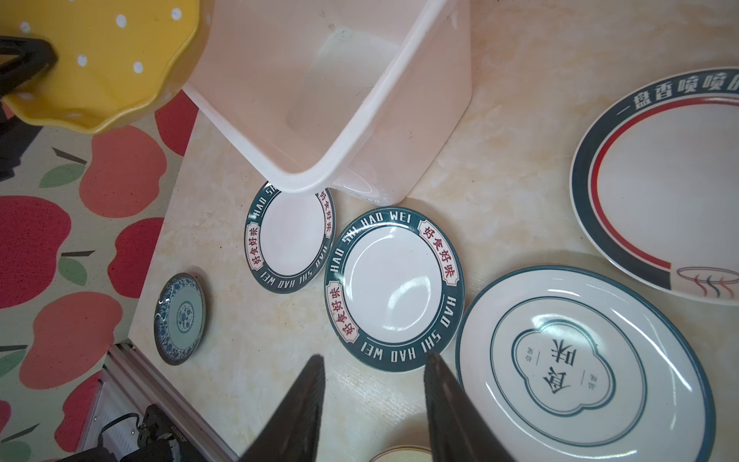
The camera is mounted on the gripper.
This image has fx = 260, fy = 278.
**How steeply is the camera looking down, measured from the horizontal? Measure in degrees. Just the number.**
62

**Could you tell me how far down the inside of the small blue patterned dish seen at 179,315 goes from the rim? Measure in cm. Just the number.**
1.2

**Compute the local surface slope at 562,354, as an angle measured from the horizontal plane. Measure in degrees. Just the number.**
1

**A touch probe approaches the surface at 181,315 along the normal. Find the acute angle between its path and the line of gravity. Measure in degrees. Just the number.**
1

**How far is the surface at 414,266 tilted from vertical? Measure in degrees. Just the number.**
89

